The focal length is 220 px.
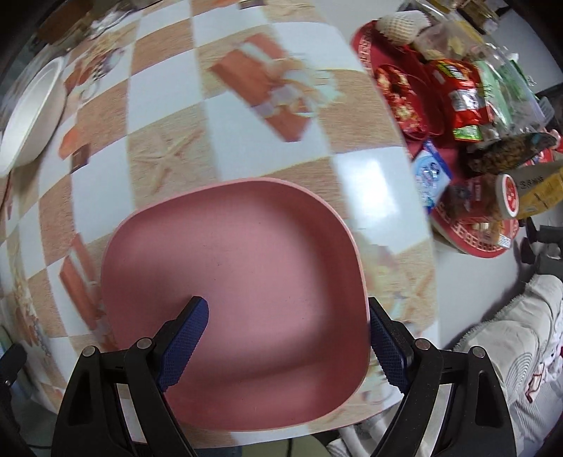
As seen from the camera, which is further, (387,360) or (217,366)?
(217,366)

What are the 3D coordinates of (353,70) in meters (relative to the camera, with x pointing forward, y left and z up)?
(0.142, -0.062, 0.150)

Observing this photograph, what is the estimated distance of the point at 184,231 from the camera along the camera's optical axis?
0.117m

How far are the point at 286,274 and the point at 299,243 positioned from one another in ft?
0.063

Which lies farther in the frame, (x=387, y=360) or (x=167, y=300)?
(x=167, y=300)

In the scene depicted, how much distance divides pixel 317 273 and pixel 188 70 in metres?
0.188

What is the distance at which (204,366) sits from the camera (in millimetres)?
121

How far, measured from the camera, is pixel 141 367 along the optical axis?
0.053m

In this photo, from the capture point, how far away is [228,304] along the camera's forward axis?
0.123 m

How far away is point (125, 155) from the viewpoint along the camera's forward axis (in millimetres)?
126

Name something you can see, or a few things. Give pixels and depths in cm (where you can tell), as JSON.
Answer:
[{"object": "table", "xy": [169, 116]}, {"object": "red tray", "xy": [467, 229]}, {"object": "pink plate", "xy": [239, 291], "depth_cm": 12.3}]

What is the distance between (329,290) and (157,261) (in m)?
0.103

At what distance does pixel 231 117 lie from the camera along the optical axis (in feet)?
0.440

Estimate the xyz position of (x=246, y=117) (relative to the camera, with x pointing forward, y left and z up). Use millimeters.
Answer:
(135, 26, 87)

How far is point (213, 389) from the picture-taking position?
11.7 cm

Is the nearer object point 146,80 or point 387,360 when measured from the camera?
point 387,360

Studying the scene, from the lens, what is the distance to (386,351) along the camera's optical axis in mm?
76

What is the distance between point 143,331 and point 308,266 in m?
0.115
